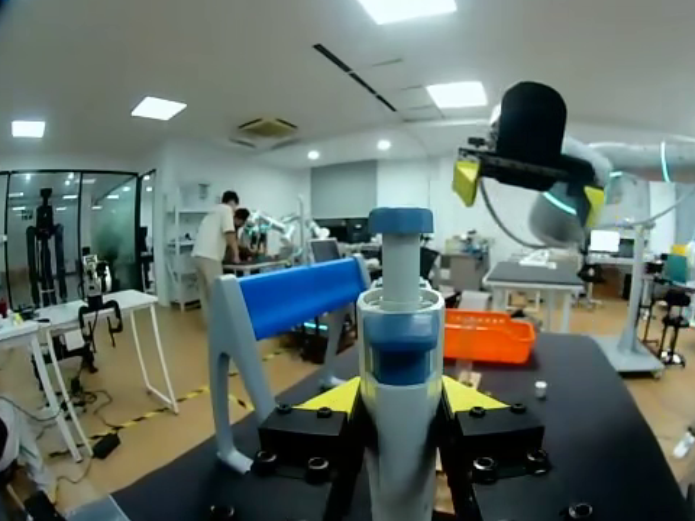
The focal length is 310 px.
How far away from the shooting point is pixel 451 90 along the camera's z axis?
2792 mm

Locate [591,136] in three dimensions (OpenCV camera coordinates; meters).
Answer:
(3.490, -1.896, 3.199)

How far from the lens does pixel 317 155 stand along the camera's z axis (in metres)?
5.523

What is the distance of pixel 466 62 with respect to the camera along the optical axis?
2235 millimetres

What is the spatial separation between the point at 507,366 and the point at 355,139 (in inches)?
180.16

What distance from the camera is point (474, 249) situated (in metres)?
3.965

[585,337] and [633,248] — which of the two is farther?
[633,248]

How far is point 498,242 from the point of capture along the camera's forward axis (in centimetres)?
484.5

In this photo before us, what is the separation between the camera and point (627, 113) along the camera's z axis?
2.234m

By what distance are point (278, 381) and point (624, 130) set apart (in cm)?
510.8

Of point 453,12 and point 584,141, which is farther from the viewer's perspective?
point 584,141

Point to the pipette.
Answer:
(398,339)

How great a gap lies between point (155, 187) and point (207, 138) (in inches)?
45.38

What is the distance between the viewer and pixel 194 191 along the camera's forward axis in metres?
4.344

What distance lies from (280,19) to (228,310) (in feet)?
7.616

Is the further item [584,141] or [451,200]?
[451,200]

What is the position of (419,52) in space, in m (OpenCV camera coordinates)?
(0.542, -1.815, 2.180)

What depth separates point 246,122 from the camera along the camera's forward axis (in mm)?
3795
